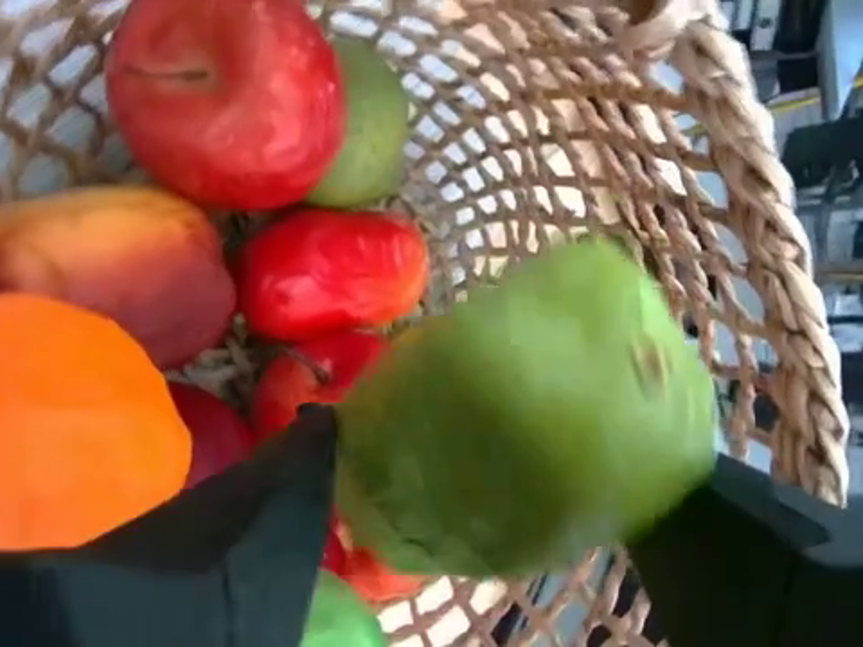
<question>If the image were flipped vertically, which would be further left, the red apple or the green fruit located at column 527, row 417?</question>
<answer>the red apple</answer>
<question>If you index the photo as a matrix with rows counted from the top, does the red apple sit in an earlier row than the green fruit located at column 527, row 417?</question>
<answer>yes</answer>
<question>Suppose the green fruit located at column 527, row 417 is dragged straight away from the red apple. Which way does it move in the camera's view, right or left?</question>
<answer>right</answer>
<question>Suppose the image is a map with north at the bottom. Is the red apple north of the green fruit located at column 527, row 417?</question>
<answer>no</answer>
